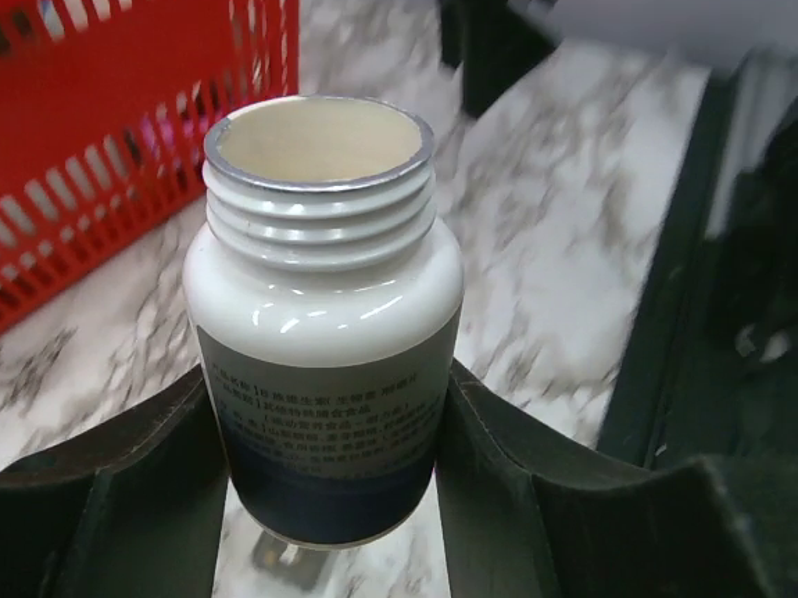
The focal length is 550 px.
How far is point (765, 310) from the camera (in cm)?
39.3
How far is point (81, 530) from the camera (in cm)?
6.3
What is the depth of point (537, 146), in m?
0.52
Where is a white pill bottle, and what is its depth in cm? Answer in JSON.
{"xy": [324, 262], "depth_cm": 7.7}
